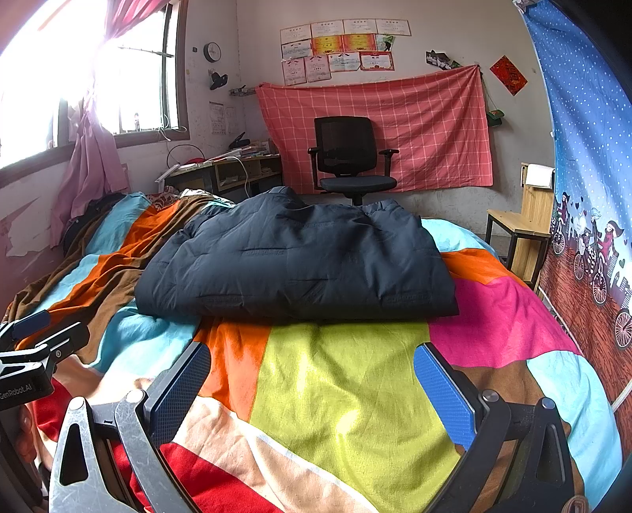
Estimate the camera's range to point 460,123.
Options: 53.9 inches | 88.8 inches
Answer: 53.9 inches
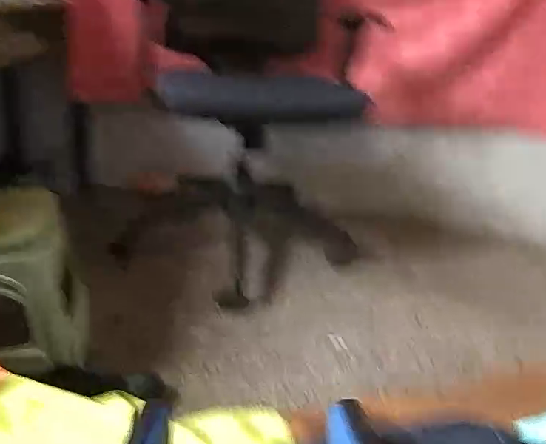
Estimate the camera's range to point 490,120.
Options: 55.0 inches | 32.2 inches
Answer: 55.0 inches
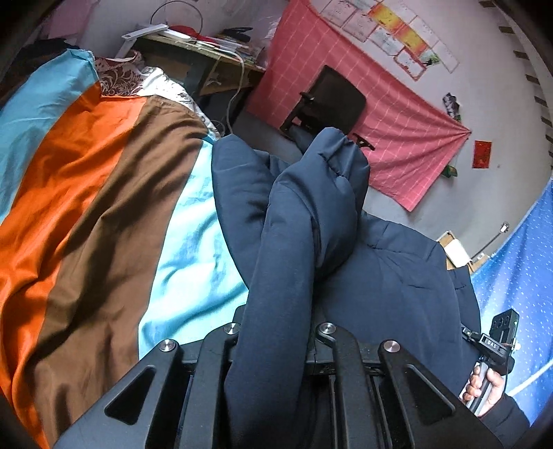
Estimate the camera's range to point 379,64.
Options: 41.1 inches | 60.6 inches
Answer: 41.1 inches
